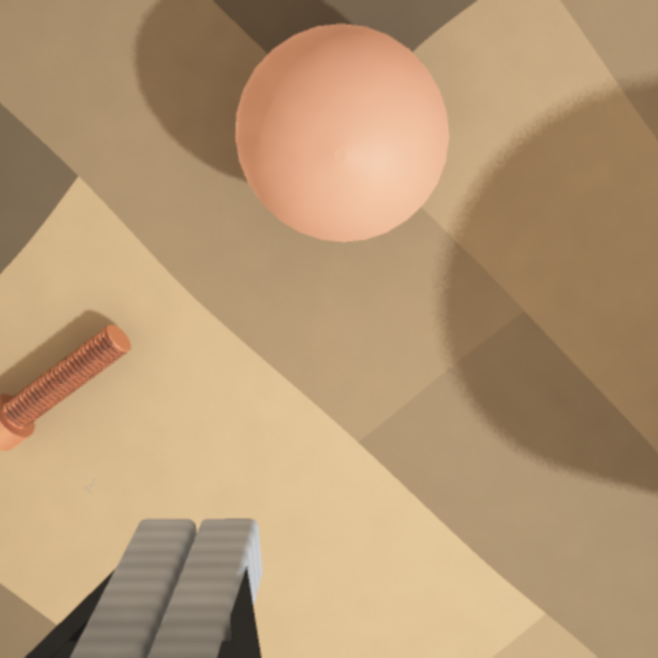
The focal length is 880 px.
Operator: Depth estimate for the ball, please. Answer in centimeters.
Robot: 15.7 centimetres
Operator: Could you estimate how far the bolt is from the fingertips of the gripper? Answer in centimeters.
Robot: 10.5 centimetres
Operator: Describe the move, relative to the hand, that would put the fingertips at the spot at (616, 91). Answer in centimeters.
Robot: Right 7.5 centimetres; up 5.1 centimetres; forward 10.2 centimetres
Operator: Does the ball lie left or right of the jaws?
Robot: Right
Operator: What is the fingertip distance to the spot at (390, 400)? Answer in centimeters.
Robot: 10.6 centimetres
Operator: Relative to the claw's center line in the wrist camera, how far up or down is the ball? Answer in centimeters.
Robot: Up 4.8 centimetres
